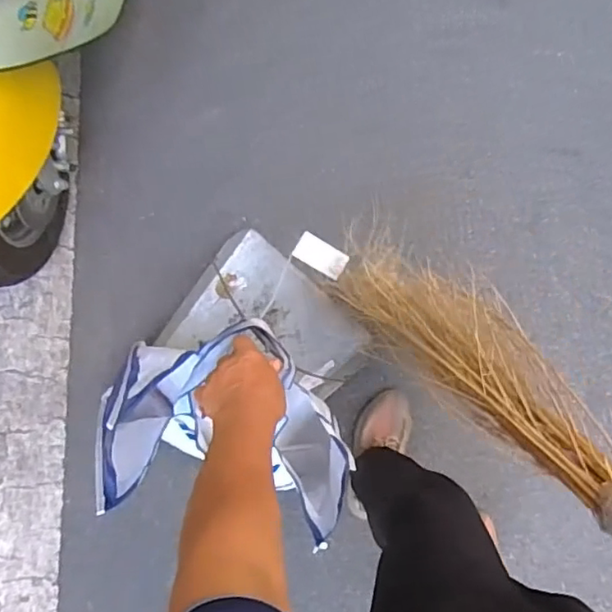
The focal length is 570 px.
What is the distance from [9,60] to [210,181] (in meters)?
0.525

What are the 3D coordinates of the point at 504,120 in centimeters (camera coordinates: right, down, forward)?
(43.6, -40.9, 122.5)

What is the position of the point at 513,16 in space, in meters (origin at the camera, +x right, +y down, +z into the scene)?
(0.446, -0.623, 1.192)

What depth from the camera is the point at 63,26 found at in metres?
0.784

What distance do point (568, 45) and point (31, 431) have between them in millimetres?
1455

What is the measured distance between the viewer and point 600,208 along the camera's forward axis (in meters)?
1.256

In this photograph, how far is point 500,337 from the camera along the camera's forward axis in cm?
76.5

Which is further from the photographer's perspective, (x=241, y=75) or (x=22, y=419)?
(x=22, y=419)

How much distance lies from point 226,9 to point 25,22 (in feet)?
1.761

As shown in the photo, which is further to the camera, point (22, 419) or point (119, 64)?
point (22, 419)

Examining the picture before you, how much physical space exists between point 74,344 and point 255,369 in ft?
2.746

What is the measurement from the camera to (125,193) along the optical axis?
4.025 feet

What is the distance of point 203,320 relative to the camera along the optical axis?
1.263m

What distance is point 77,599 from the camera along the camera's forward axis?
4.300ft

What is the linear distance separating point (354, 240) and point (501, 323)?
504 millimetres

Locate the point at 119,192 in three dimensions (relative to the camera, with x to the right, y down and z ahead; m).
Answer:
(-0.394, -0.241, 1.228)

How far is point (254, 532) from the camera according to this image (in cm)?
36.5

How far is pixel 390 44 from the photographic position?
118.6 cm

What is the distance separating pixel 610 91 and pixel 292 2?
2.373 feet

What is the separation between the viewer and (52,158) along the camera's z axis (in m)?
1.032
